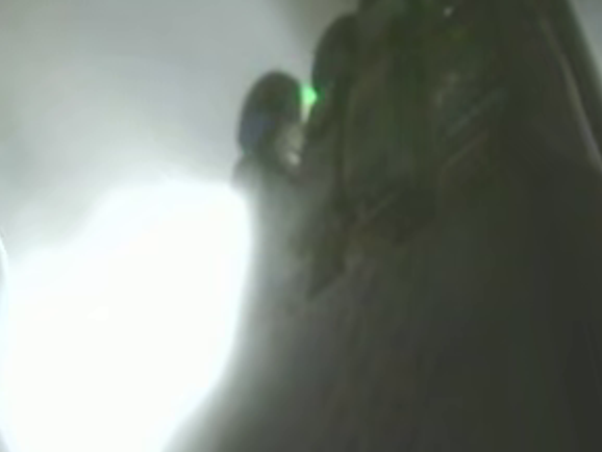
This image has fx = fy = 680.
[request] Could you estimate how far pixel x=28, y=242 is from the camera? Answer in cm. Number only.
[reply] 51.4
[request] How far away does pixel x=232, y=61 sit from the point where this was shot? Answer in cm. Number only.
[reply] 42.1
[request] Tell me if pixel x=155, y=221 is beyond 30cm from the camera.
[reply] yep
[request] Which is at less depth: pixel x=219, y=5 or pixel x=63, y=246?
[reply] pixel x=219, y=5
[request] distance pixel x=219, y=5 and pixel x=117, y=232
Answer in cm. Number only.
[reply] 18.2
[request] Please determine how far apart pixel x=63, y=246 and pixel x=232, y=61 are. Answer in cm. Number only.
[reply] 19.9
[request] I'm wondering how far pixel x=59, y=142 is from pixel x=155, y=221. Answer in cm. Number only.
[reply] 8.6
